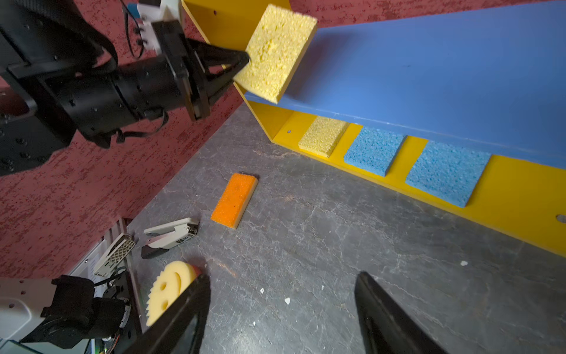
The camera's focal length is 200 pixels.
Query: How far into the scene is the spot at pixel (145, 222), counting from the camera? Use a full sentence.
Result: From the lens, the spot at pixel (145, 222) is about 0.572 meters away.
Query: For this image, determine the depth of the spot at pixel (217, 273). Use a full sentence.
Result: The depth of the spot at pixel (217, 273) is 0.385 meters.
Query: How much deeper does the spot at pixel (292, 181) sit in the image than the spot at pixel (489, 224)? Use a full sentence.
Result: The distance from the camera to the spot at pixel (292, 181) exceeds that to the spot at pixel (489, 224) by 0.177 meters.
Query: Of the spot at pixel (360, 279) and the spot at pixel (361, 72), which has the smaller depth? Use a full sentence.
Result: Of the spot at pixel (360, 279) and the spot at pixel (361, 72), the one in front from the camera's view is the spot at pixel (360, 279).
Query: What's the z-distance of the spot at pixel (251, 228) from the camera? Use a full sentence.
Result: The distance between the lens and the spot at pixel (251, 228) is 0.408 meters.
